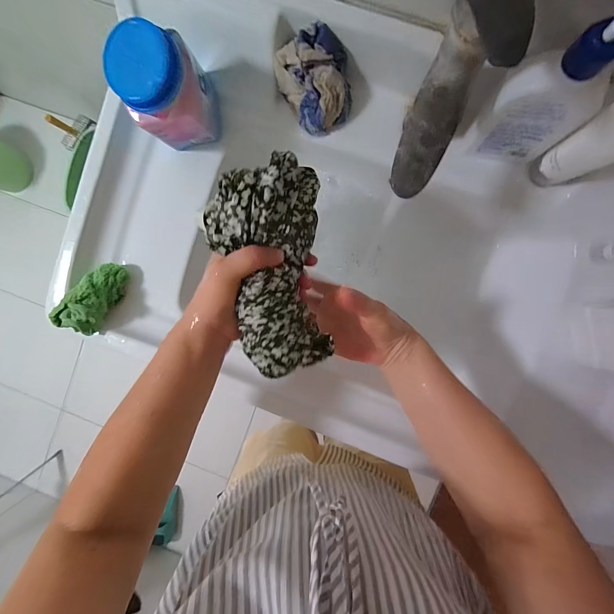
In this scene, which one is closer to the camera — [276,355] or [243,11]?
[276,355]

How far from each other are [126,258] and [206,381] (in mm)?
258

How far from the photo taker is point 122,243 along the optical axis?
451mm

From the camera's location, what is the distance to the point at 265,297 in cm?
27.7

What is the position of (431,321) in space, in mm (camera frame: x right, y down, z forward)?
(202, 24, 510)

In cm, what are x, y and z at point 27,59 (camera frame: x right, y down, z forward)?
(-109.9, -97.2, 123.6)

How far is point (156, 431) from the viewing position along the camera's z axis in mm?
283

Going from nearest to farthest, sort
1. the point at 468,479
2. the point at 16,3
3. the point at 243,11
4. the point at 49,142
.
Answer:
the point at 468,479
the point at 243,11
the point at 16,3
the point at 49,142

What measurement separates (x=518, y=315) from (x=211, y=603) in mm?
478

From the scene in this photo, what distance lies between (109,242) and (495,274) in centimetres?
56.8

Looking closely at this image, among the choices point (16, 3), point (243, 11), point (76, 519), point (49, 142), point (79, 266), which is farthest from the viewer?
point (49, 142)

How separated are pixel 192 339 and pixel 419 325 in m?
0.37

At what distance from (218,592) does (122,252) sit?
41.7 centimetres

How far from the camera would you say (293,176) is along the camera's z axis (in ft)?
0.93

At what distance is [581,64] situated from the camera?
0.796ft

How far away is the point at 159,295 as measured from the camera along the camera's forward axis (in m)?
0.47

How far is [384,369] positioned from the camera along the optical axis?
0.36 metres

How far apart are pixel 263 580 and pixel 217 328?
19.1 cm

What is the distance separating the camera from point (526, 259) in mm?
445

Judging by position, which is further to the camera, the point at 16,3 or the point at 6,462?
the point at 6,462

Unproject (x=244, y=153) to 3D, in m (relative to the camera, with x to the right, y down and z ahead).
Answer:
(-0.088, -0.215, 0.439)

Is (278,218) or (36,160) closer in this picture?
(278,218)

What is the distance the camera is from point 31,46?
1.21 metres
